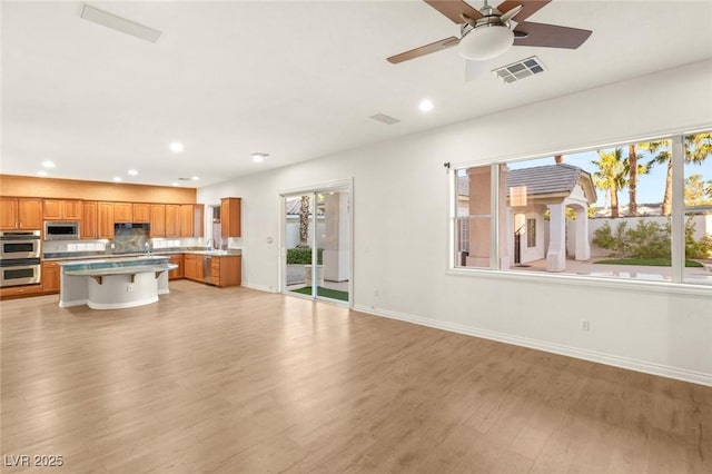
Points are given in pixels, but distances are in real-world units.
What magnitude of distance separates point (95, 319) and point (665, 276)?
25.5 ft

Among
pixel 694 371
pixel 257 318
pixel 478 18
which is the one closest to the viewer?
pixel 478 18

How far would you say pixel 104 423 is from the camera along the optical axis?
249cm

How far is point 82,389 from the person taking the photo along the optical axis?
3.02 m

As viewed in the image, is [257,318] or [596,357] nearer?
[596,357]

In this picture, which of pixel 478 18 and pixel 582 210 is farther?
pixel 582 210

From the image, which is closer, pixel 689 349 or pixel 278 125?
pixel 689 349

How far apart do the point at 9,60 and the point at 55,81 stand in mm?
415

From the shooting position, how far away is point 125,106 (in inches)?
156

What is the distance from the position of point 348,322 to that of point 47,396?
3.48 metres

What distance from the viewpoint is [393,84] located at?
3.48 m

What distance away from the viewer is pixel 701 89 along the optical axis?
3.11 m

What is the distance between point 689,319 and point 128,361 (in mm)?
5719

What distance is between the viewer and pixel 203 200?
10.6m

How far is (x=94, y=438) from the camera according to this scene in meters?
2.30

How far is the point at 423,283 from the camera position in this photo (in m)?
5.06

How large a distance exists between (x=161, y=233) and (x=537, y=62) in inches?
406

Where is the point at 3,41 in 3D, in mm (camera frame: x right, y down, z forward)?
(-2772, -1537, 2633)

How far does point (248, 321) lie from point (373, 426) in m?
3.46

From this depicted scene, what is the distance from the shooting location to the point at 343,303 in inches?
249

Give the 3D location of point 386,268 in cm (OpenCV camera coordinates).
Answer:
(51, 53, 555)

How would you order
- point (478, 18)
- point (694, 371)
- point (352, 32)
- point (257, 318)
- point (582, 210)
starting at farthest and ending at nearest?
1. point (257, 318)
2. point (582, 210)
3. point (694, 371)
4. point (352, 32)
5. point (478, 18)

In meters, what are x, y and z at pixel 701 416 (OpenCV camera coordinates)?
(2.67, 1.39, 2.58)
